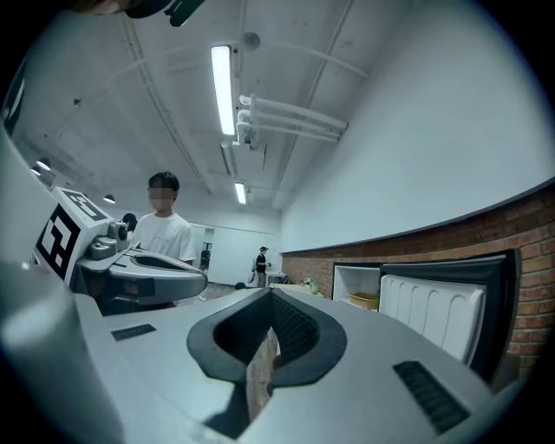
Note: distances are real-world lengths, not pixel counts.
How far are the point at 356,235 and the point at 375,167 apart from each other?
2.089 ft

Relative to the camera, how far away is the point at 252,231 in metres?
4.756

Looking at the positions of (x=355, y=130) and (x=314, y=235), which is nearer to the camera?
(x=355, y=130)

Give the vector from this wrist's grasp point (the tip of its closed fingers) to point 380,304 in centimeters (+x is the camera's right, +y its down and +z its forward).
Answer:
(33.3, 20.7, 20.1)

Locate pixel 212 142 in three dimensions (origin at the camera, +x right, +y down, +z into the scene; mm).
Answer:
(-1384, -1708, 2394)

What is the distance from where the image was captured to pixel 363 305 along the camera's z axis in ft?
1.668

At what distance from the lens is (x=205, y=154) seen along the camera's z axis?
2.754 metres

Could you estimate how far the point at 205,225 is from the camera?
4564 millimetres

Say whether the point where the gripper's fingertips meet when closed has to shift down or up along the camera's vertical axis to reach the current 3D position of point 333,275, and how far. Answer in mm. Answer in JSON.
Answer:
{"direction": "down", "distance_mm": 273}

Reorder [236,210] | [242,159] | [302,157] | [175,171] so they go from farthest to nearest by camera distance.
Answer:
[236,210] → [175,171] → [302,157] → [242,159]

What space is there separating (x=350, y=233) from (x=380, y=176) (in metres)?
0.604

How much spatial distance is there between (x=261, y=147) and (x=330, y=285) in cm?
229.9

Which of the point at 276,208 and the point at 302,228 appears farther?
the point at 276,208

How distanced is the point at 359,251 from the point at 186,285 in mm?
1444

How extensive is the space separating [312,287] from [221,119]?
2.701 m

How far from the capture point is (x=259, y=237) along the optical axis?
4.747m

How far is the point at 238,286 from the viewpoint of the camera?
2191 millimetres

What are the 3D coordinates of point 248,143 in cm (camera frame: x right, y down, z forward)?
(-43.6, -121.8, 182.7)

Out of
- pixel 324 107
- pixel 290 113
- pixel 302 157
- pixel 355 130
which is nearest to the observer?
pixel 355 130

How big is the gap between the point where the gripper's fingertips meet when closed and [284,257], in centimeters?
426.4

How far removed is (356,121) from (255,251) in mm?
4417

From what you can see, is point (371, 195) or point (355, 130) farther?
point (355, 130)

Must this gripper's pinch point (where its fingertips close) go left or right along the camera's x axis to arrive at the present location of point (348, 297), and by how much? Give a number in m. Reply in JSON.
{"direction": "right", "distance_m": 0.450}

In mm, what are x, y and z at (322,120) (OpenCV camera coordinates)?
(550, -1226, 1308)

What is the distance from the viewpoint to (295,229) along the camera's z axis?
3.121 meters

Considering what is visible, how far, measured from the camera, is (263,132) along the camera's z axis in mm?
2080

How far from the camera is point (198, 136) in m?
2.205
